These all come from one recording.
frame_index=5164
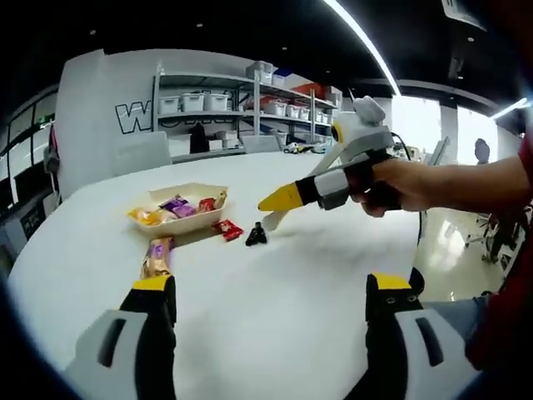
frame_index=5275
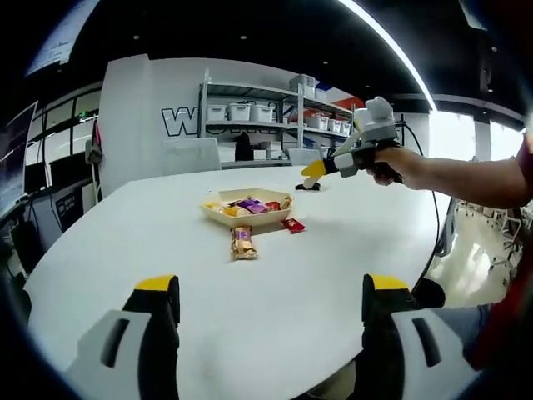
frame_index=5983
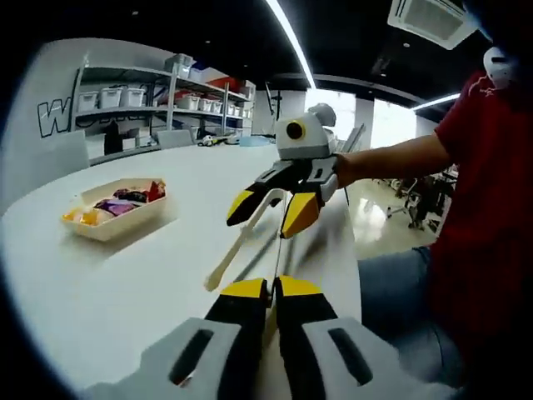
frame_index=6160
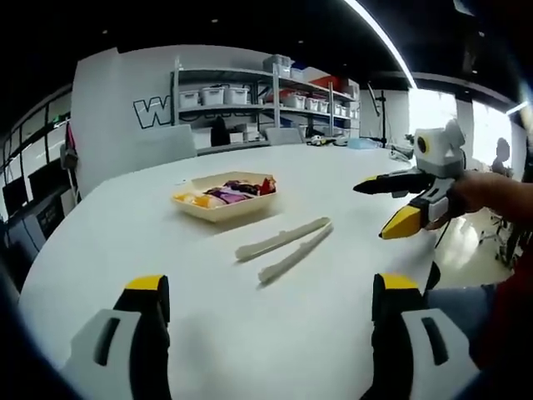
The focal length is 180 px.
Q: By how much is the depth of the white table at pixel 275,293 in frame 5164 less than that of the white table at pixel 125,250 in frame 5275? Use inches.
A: 2.7 inches
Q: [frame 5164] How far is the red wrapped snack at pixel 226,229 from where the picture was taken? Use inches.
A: 9.5 inches
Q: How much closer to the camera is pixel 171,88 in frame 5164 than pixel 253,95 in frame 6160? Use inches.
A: 31.7 inches
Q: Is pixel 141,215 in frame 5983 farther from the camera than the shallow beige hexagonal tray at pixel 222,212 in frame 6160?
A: no
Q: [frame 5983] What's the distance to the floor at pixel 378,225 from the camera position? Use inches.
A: 81.5 inches
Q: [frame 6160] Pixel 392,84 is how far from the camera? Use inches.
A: 139.3 inches
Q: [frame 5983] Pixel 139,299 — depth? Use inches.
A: 3.8 inches
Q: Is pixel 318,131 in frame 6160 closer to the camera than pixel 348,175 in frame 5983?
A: no
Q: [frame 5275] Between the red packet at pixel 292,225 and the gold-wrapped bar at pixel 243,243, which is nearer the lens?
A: the gold-wrapped bar
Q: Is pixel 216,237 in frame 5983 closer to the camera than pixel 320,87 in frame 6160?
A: yes
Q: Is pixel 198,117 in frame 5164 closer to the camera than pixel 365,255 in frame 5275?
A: no
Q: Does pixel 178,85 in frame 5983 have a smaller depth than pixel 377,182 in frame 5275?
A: no
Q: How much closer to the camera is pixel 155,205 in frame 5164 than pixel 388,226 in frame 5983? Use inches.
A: 66.9 inches
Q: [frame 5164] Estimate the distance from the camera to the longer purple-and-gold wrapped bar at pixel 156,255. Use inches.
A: 6.5 inches
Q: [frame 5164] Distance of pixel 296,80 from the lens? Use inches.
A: 141.1 inches
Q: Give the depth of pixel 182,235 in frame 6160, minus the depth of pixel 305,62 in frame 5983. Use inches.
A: -109.9 inches
